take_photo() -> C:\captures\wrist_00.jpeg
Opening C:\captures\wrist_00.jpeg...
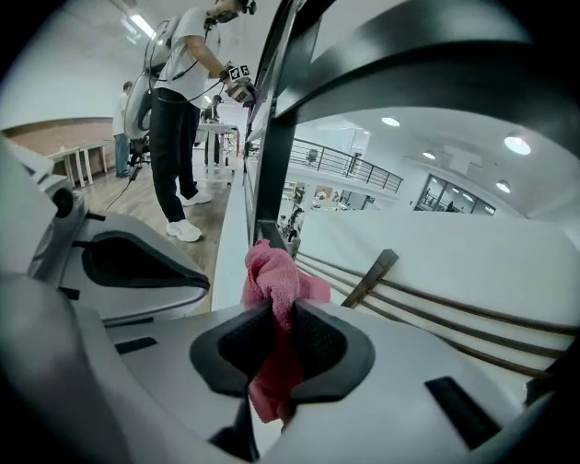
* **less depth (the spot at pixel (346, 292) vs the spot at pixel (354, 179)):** The spot at pixel (346, 292)
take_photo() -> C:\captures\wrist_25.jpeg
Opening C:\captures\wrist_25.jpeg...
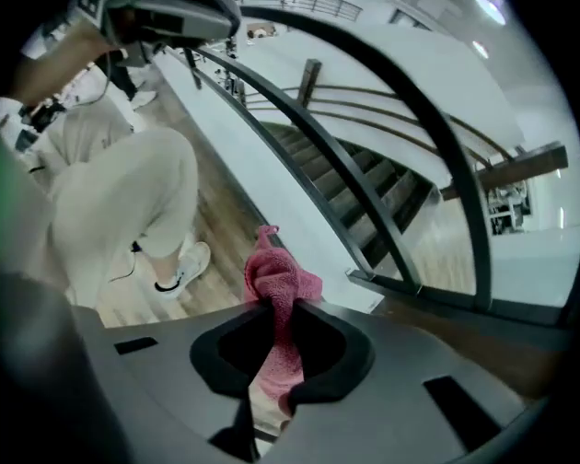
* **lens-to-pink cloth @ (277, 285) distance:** 0.1 metres
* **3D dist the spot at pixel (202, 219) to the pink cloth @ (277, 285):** 0.7 metres
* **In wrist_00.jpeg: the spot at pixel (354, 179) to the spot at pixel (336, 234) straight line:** 4.5 metres
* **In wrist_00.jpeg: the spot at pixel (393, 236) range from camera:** 1.4 metres
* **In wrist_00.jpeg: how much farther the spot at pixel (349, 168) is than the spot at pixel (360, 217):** 3.5 metres
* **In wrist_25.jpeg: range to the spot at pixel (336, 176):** 1.2 metres
